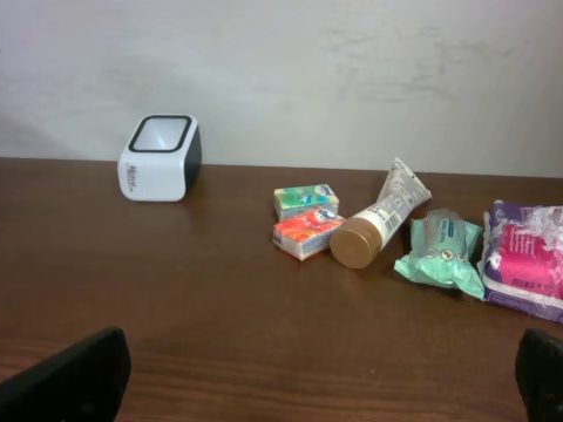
* **the teal pouch lateral position vs fingertips:** right: 10.8cm
* **measured depth of the teal pouch:** 34.9cm
* **sideways alignment to the purple-and-pink pack:** right: 20.1cm
* **the tan cap lateral displacement from the fingertips:** right: 3.8cm
* **the tan cap forward separation from fingertips along the gripper's pointing direction:** 26.8cm
